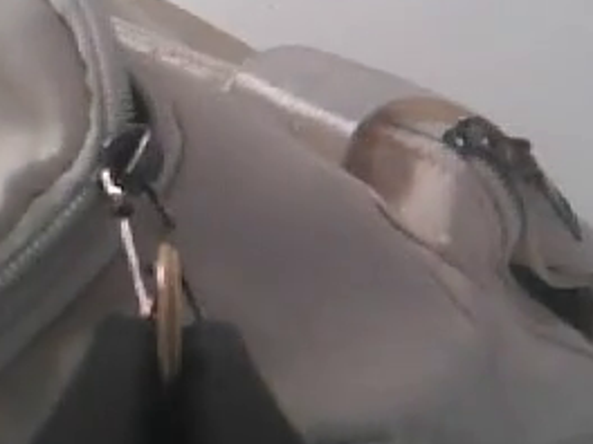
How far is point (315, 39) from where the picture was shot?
0.515 metres

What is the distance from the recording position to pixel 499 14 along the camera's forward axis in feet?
1.609

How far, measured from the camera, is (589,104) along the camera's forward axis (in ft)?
1.443

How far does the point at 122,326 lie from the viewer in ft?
0.370

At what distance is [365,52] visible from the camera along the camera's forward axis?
0.498 metres
